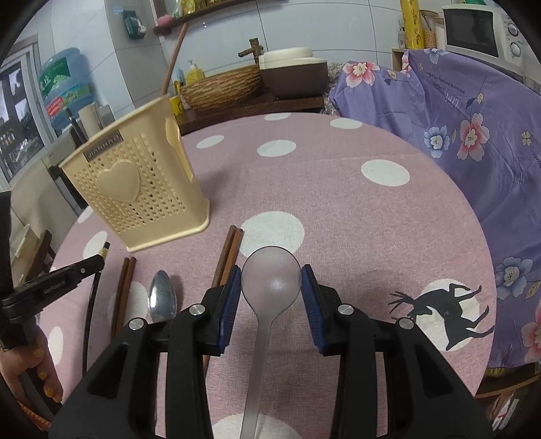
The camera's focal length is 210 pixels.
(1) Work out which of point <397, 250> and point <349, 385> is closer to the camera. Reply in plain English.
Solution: Point <349, 385> sits closer.
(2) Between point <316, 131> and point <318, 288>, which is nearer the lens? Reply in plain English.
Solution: The nearer one is point <318, 288>.
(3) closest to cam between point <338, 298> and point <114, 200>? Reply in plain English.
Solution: Point <338, 298> is the nearer one.
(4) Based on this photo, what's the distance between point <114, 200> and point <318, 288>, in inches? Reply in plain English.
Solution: I'd say 8.8 inches.
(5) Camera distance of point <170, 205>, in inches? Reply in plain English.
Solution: Maybe 8.2 inches.
